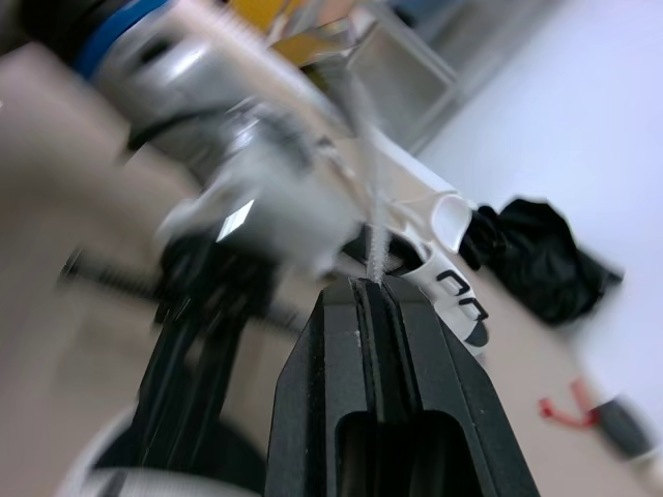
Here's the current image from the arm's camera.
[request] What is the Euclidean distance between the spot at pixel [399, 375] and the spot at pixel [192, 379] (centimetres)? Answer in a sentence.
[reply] The distance is about 12.2 centimetres.
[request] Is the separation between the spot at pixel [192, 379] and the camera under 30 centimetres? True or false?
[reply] true
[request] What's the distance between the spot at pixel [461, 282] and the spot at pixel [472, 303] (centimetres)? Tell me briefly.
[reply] Estimated: 2.9 centimetres.
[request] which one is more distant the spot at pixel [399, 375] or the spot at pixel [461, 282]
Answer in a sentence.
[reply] My answer is the spot at pixel [461, 282].
